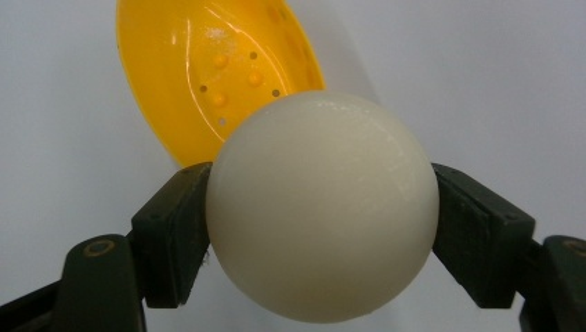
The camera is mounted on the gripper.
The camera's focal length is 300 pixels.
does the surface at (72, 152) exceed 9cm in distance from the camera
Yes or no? Yes
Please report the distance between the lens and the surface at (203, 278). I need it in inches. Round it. From where the picture was taken, the surface at (203, 278) is about 7in away.
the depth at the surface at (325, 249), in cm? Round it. The camera is separated from the surface at (325, 249) by 7cm.
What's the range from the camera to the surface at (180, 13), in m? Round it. From the lens, the surface at (180, 13) is about 0.14m away.
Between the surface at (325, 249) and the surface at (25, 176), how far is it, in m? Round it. The segment joining the surface at (25, 176) and the surface at (325, 249) has a length of 0.21m.
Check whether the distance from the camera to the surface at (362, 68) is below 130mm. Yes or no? No
